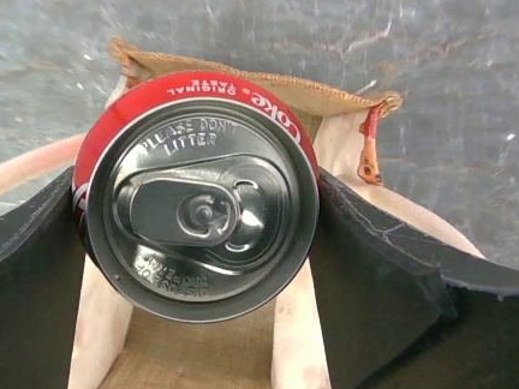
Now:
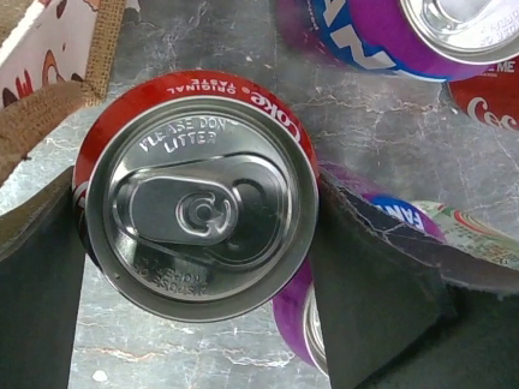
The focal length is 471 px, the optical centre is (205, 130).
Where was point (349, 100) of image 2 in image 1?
out of view
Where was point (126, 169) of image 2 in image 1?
moved
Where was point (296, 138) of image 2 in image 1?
moved
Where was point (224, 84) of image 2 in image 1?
moved
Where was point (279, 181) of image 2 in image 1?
moved
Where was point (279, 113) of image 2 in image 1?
moved
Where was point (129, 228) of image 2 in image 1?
moved
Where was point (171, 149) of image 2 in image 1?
moved
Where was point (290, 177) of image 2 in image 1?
moved
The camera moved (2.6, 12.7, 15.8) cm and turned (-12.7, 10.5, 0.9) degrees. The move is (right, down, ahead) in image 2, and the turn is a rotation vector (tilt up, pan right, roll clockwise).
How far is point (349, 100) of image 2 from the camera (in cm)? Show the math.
Same point in image 1: out of view, so can't triangulate
Depth ≈ 25.0 cm
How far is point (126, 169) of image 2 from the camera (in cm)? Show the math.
Same point in image 1: it moved, so can't triangulate
Depth ≈ 11.4 cm
